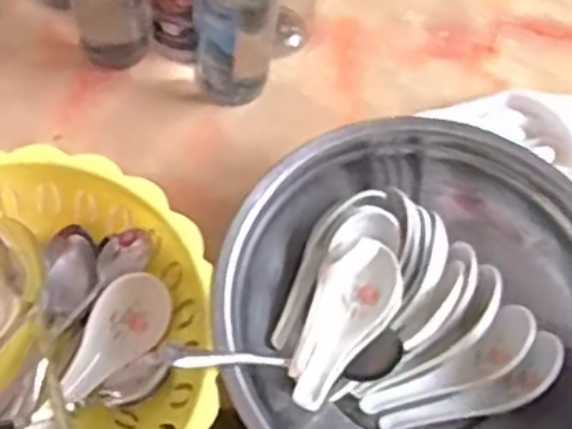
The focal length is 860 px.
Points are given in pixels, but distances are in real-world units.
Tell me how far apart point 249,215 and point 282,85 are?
0.487 feet

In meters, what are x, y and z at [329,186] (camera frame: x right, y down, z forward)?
(0.030, -0.020, 0.601)

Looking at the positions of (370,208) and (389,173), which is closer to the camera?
(370,208)

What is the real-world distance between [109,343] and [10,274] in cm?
8.3

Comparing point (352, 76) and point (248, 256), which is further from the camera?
point (352, 76)

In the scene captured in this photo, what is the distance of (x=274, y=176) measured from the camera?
0.56 metres

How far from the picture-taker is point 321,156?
0.57 meters

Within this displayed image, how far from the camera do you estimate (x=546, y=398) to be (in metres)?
0.55

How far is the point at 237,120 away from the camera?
0.64m

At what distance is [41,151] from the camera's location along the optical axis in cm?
55.2

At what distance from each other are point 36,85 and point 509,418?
41.3 cm

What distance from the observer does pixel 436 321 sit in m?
0.56

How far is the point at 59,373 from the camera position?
1.787 feet

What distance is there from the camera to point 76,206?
578 mm

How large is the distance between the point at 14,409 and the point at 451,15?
17.55 inches

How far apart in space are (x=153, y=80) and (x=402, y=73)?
0.19 m

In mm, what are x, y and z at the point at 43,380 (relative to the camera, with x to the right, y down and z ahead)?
(-154, 105, 546)

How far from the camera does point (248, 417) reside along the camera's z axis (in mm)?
510

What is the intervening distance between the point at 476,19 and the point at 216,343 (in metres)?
0.35

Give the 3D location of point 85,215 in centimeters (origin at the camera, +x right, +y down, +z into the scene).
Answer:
(-13.5, 0.0, 57.8)

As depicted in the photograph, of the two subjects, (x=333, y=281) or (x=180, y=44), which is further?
(x=180, y=44)
